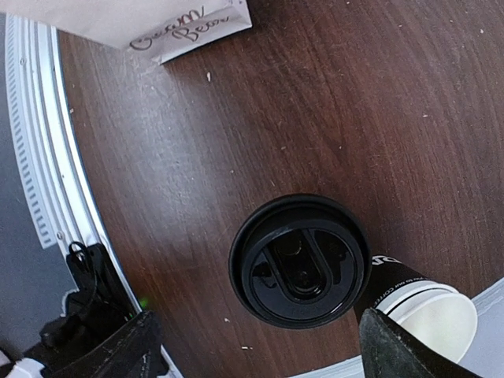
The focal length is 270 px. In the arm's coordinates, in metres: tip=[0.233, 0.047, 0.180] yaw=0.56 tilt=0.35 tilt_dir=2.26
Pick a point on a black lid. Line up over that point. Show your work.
Black lid: pixel (300, 259)
Spot straight below the gripper: (264, 279)
Gap right in the image ≈ 0.020 m
Gap up in the image ≈ 0.011 m
Image right, in the arm's axes = (cos(yaw), sin(yaw)) = (cos(0.56), sin(0.56)) = (0.847, 0.531)
Image up, in the arm's axes = (-sin(yaw), cos(yaw)) = (-0.531, 0.847)
Move = gap right · image right + gap up · image up = 0.020 · (0.847, 0.531) + 0.011 · (-0.531, 0.847) = (0.011, 0.020) m
Goal = tip + move = (0.233, 0.047) + (0.011, 0.020) = (0.244, 0.067) m
Distance to move = √(0.011² + 0.020²) = 0.023 m
Lined up before moving (within 0.02 m)? 0.023 ≥ 0.02, so no
